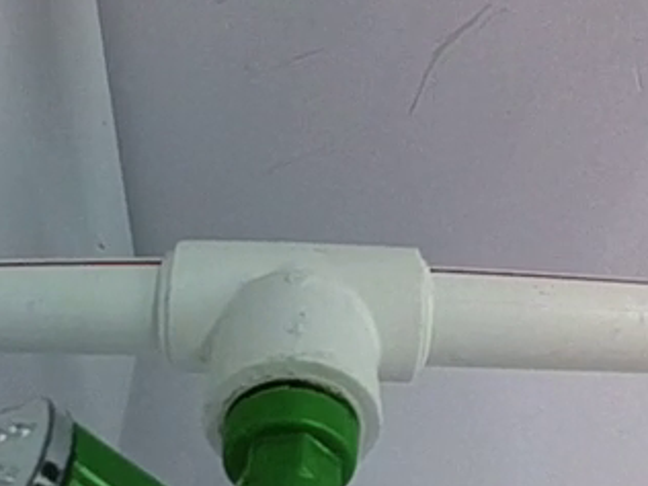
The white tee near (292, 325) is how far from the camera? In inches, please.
5.8 in from the camera.
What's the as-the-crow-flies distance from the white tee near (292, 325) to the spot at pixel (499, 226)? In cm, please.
I'd say 58.0 cm.
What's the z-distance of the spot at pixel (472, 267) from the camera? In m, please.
I'd estimate 0.733 m.
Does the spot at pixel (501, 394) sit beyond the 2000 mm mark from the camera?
Nope
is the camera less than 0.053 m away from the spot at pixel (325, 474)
Nope
